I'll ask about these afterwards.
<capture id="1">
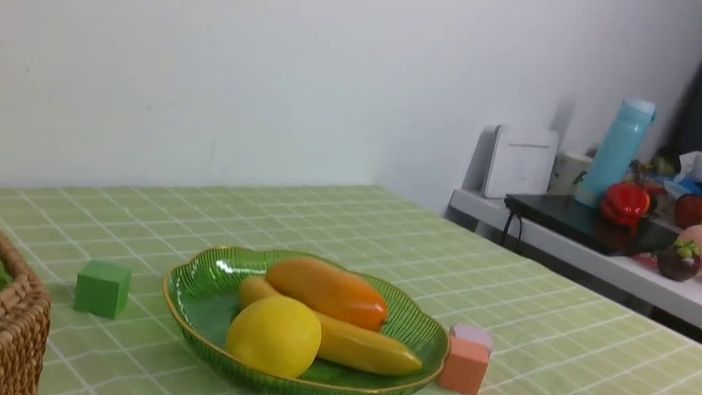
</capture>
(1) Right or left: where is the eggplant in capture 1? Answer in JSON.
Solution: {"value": "right"}
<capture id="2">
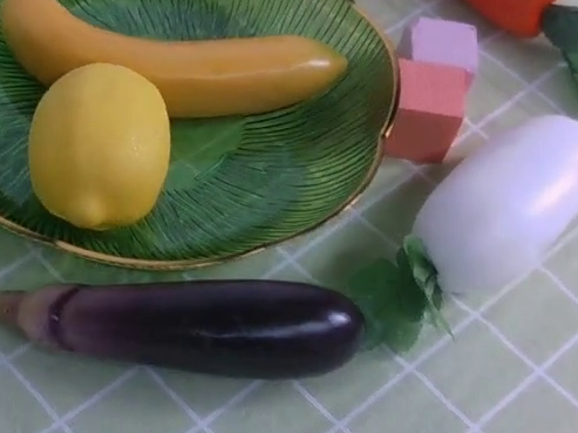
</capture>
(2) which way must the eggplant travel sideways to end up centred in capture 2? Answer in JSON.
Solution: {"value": "right"}
